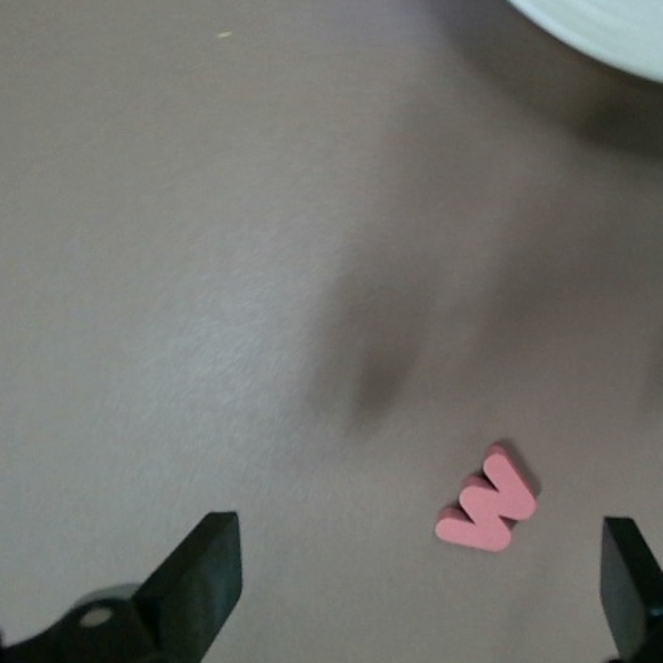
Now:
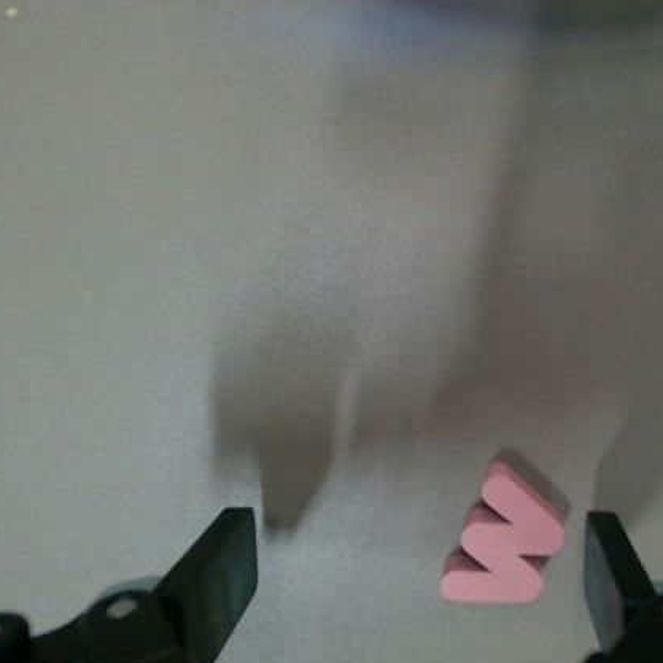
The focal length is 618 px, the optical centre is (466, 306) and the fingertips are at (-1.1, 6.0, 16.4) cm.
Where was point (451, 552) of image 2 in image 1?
[447, 504]
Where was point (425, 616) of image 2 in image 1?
[417, 547]
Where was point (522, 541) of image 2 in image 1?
[503, 505]
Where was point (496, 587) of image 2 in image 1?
[477, 536]
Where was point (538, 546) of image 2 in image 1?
[514, 511]
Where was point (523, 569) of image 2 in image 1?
[499, 526]
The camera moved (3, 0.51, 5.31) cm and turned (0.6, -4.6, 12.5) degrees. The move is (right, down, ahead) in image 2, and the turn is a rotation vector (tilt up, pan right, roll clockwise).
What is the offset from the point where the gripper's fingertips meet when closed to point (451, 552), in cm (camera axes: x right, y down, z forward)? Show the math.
Same point in image 1: (447, 504)
Lens distortion: small
Corrected for the turn = (447, 504) rotated by (-0.6, 4.6, -12.5) degrees = (541, 506)
Parallax in x = 541 − 451 = 90 px
Pixels from centre = 541 − 466 = 75 px
Depth = (focal length × move right − pixels from centre × move ahead) / parallax = (618 × 3 − 75 × 5.31) / 90 = (1854 − 398.25) / 90 = 1455.75 / 90 = 16.2 cm
Right of the camera = (x − centre x) × depth / focal length = (451 − 466) × 16.2 / 618 = -0.4 cm
Down from the camera = (y − centre y) × depth / focal length = (552 − 306) × 16.2 / 618 = 6.4 cm
Offset = (right, down, depth) − fingertips = (-0.4, 6.4, 16.2) − (-1.1, 6.0, 16.4) = (0.7, 0.4, -0.2) cm
Between the fingers? yes
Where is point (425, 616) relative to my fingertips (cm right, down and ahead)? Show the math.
Same point in image 1: (417, 547)
Lens distortion: small
Corrected for the turn = (417, 547) rotated by (-0.6, 4.6, -12.5) degrees = (520, 554)
Parallax in x = 520 − 425 = 95 px
Pixels from centre = 520 − 466 = 54 px
Depth = (focal length × move right − pixels from centre × move ahead) / parallax = (618 × 3 − 54 × 5.31) / 95 = (1854 − 286.74) / 95 = 1567.26 / 95 = 16.5 cm
Right of the camera = (x − centre x) × depth / focal length = (425 − 466) × 16.5 / 618 = -1.1 cm
Down from the camera = (y − centre y) × depth / focal length = (616 − 306) × 16.5 / 618 = 8.3 cm
Offset = (right, down, depth) − fingertips = (-1.1, 8.3, 16.5) − (-1.1, 6.0, 16.4) = (0.0, 2.3, 0.1) cm
Between the fingers? no
